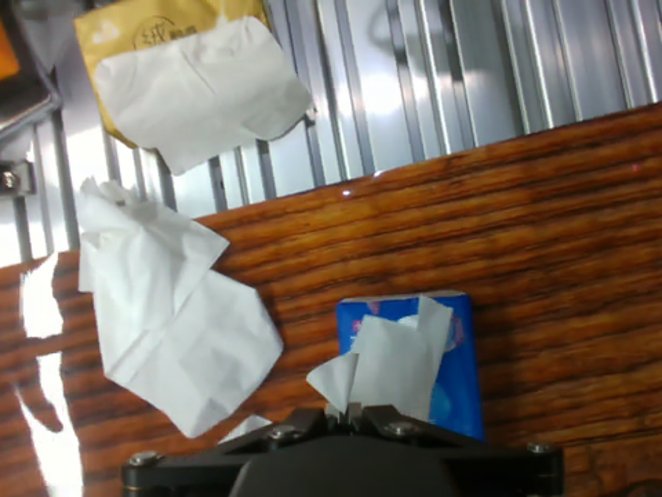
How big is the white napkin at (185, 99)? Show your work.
Physical size ≈ 12.8 cm
Opposite edges: (117, 126), (288, 61)
Apparent size = √((288 - 117)² + (126 - 61)²) = 183 px
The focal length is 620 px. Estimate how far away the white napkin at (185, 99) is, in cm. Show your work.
Distance = focal length × physical size / apparent size = 620 × 12.8 / 183 = 43.4 cm
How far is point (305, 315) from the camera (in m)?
0.475
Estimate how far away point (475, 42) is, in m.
0.482
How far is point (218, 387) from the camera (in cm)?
45.8
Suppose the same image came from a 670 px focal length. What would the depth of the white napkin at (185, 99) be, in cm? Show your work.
Distance = focal length × physical size / apparent size = 670 × 12.8 / 183 = 46.9 cm
